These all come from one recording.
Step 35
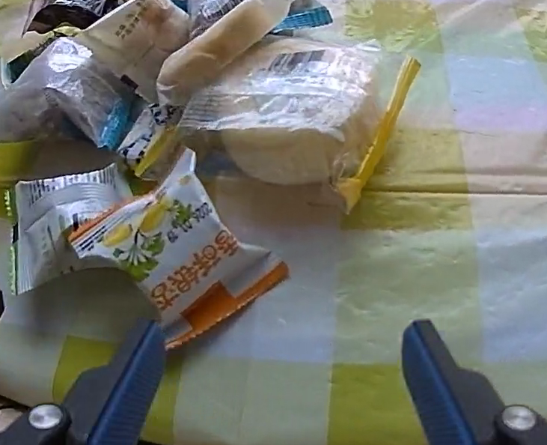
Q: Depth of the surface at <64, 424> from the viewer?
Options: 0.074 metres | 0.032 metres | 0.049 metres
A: 0.074 metres
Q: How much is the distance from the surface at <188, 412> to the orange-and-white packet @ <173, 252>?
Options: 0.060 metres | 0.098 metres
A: 0.060 metres
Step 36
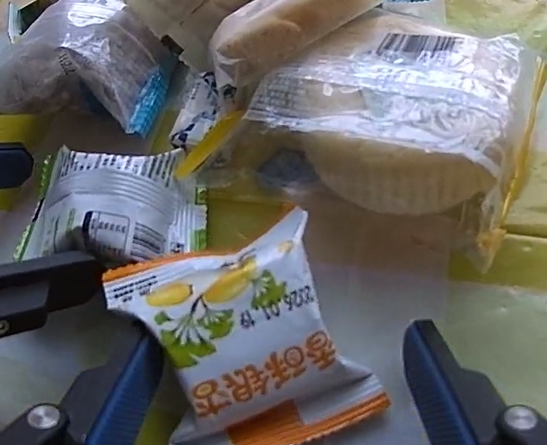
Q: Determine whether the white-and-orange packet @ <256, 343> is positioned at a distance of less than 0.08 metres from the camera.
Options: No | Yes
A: No
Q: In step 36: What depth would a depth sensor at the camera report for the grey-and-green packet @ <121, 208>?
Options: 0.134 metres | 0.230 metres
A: 0.134 metres
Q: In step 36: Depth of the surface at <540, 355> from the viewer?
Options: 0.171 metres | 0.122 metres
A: 0.122 metres
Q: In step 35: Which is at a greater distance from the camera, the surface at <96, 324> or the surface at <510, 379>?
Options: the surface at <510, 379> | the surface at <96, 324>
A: the surface at <96, 324>
